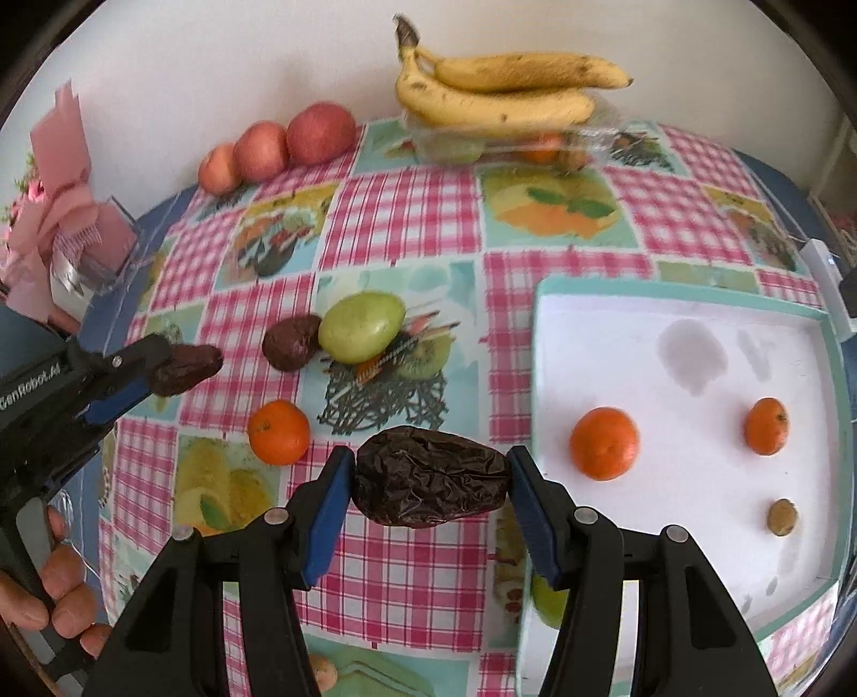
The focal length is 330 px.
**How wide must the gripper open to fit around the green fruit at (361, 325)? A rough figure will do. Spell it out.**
Five centimetres.

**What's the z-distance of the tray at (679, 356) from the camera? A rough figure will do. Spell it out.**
Fifteen centimetres.

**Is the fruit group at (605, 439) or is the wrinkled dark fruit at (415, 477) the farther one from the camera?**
The fruit group.

